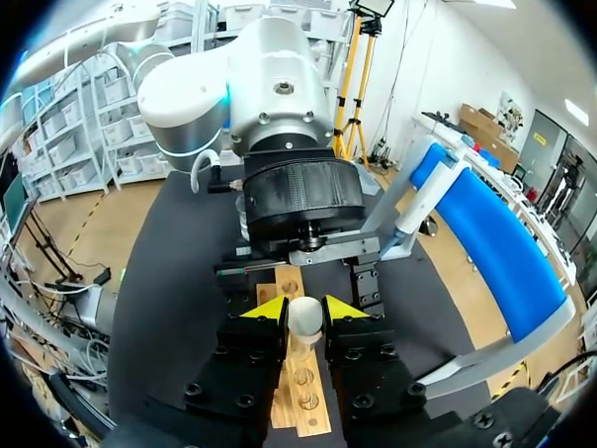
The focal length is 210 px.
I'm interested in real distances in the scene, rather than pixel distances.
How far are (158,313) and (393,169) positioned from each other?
2761 millimetres

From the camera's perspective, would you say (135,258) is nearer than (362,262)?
No

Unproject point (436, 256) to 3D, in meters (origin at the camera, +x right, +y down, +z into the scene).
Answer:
(1.151, 0.278, 1.458)

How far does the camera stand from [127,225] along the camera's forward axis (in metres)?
1.37

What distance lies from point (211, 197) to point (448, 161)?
0.53 metres

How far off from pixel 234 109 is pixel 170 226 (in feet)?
1.28

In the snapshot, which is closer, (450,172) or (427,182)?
(450,172)

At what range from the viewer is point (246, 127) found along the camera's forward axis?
0.496ft

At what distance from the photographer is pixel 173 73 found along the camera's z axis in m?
0.14

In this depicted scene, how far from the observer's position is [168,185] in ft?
1.81

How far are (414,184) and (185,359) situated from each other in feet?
1.43

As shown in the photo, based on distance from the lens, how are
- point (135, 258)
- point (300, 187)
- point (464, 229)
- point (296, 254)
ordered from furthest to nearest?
point (135, 258) > point (464, 229) > point (296, 254) > point (300, 187)

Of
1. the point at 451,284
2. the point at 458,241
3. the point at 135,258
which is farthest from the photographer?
the point at 458,241

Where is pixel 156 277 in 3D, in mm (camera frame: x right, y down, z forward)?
(-284, 106, 336)

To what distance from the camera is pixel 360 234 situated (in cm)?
16.3

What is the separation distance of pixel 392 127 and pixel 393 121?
3.30 inches

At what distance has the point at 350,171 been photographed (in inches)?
3.97

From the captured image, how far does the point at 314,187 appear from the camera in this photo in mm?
92

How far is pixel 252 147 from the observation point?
6.41 inches

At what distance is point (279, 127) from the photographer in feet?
0.50

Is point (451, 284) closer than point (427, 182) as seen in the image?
No

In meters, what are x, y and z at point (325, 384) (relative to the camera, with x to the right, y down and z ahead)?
(0.037, 0.235, 0.238)

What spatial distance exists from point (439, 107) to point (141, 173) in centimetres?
378.4
